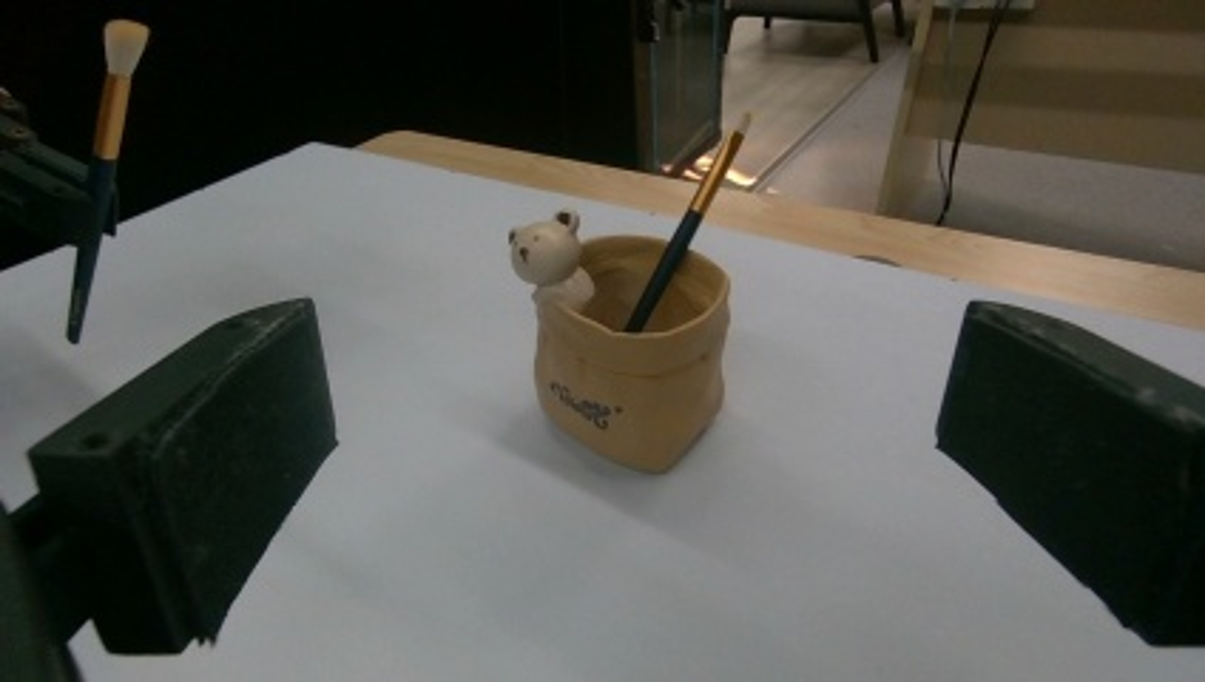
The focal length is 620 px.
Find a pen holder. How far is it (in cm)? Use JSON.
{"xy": [629, 387], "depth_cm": 23.4}
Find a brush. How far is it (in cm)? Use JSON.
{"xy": [126, 35], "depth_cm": 20.1}
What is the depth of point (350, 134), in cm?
140.6
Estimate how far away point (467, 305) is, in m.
0.379
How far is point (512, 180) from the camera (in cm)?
56.3
